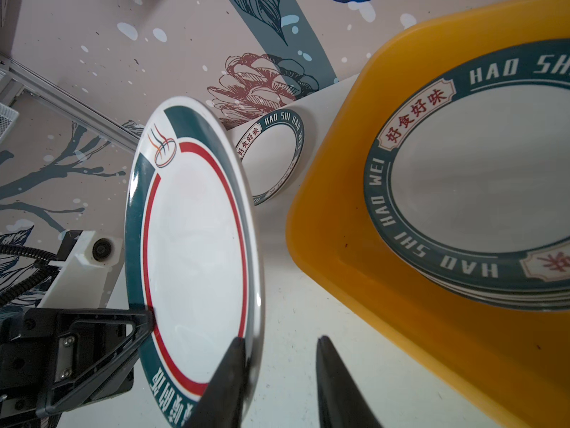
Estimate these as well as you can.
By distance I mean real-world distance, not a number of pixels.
how far point 212,283 from point 346,108
A rough figure will do. Spell it out.
Twenty centimetres
Range to point 183,32? A rough figure will do. Spell it out.
Thirty-nine centimetres
Tell me the distance from the viewpoint to point 346,108. A rough figure will do. Spell it out.
Twenty-five centimetres
Report the depth value at point 565,237. A rough figure will do. Spell it out.
Fourteen centimetres
Is distance camera to point 326,49 smaller than 84 centimetres?
Yep
